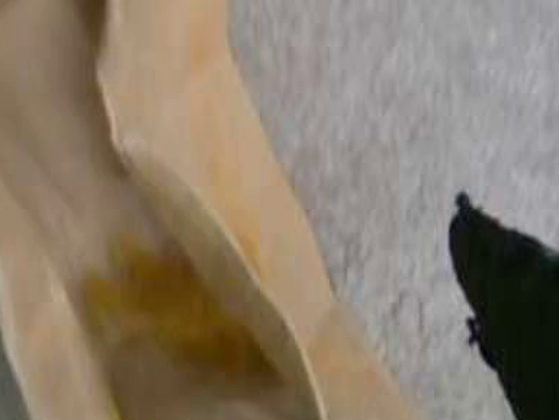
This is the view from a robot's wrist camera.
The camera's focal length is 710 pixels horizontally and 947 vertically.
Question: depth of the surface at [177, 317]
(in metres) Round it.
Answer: 0.19 m

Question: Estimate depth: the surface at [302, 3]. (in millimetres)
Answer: 234 mm

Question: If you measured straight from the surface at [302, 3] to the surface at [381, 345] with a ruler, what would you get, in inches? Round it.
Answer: 3 in

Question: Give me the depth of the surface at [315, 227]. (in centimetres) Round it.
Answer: 23 cm

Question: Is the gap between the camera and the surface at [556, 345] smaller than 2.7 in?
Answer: No

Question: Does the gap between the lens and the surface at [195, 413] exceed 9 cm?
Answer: Yes

